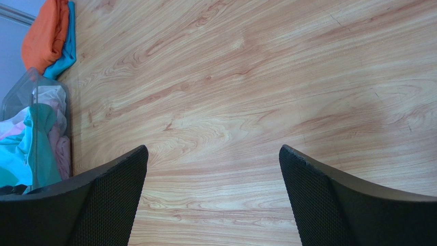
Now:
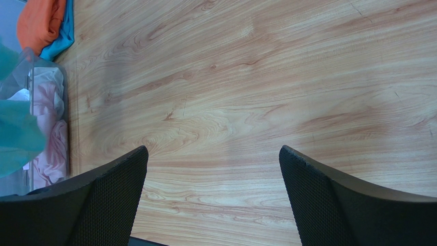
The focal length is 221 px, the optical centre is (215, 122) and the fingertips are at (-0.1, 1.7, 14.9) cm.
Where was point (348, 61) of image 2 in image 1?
[331, 67]
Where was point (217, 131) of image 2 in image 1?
[215, 138]
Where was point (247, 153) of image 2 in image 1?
[243, 158]
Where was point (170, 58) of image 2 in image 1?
[167, 71]
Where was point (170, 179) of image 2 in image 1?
[171, 187]
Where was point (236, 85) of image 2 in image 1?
[230, 93]
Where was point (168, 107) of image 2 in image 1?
[168, 118]
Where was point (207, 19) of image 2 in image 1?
[202, 34]
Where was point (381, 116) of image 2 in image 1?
[365, 116]
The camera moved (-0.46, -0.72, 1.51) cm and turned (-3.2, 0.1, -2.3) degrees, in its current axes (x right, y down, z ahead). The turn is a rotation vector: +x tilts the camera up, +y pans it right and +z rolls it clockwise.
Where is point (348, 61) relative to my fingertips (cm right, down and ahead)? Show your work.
Same point in image 1: (331, 67)
Lens distortion: small
With the camera's turn undone = (331, 67) rotated by (3.2, -0.1, 2.3) degrees = (335, 59)
Parallax in x = 335 - 348 = -13 px
Pixels from centre = 335 - 215 = 120 px
Depth = (focal length × move right - pixels from centre × move ahead) / parallax = (221 × (-0.46) - 120 × 1.51) / (-13) = (-101.66 - 181.2) / (-13) = -282.86 / (-13) = 21.8 cm
Right of the camera = (x - centre x) × depth / focal length = (348 - 215) × 21.8 / 221 = 13.1 cm
Down from the camera = (y - centre y) × depth / focal length = (61 - 122) × 21.8 / 221 = -6.0 cm
Offset = (right, down, depth) - fingertips = (13.1, -6.0, 21.8) - (-0.1, 1.7, 14.9) = (13.2, -7.7, 6.9) cm
Between the fingers? no
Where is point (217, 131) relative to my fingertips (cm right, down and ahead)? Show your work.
Same point in image 1: (215, 138)
Lens distortion: small
With the camera's turn undone = (215, 138) rotated by (3.2, -0.1, 2.3) degrees = (214, 126)
Parallax in y = 126 - 131 = -5 px, too small to triangulate
Estimated depth ≈ 30.5 cm
Right of the camera = (x - centre x) × depth / focal length = (217 - 215) × 30.5 / 221 = 0.3 cm
Down from the camera = (y - centre y) × depth / focal length = (131 - 122) × 30.5 / 221 = 1.2 cm
Offset = (right, down, depth) - fingertips = (0.3, 1.2, 30.5) - (-0.1, 1.7, 14.9) = (0.4, -0.5, 15.6) cm
Between the fingers? no
